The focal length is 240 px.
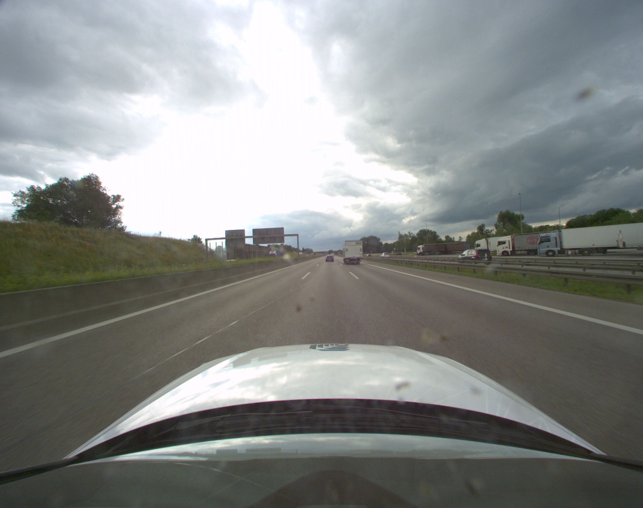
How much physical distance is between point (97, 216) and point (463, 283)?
93.3 meters

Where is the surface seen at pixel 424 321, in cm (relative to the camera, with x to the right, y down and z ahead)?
(215, 149, 526)

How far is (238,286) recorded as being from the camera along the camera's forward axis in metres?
12.1

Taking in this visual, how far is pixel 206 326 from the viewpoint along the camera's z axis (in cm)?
523

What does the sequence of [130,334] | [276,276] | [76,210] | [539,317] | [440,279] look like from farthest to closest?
[76,210], [276,276], [440,279], [539,317], [130,334]

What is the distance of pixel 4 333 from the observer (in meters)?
4.45

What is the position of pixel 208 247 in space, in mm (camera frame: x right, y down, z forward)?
(-37607, -1708, 76998)

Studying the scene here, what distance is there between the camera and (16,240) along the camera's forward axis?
3099 centimetres

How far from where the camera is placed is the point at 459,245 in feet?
260

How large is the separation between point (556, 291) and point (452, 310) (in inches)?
222

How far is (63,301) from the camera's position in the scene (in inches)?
219

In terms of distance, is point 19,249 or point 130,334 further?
point 19,249

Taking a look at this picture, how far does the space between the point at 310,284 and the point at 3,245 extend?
1649 inches

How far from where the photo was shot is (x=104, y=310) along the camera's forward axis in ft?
21.1

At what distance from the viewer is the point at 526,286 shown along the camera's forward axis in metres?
9.97

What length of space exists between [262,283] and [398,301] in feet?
26.2

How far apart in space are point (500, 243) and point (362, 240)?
103ft

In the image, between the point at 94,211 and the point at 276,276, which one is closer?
the point at 276,276

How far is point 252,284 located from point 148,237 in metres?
60.6

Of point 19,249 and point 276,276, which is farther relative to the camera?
point 19,249

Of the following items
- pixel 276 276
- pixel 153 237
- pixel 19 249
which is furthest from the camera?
pixel 153 237

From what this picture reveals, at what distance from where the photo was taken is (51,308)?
5.31m

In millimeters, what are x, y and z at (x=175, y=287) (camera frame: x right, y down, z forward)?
(-5983, 1359, 9526)
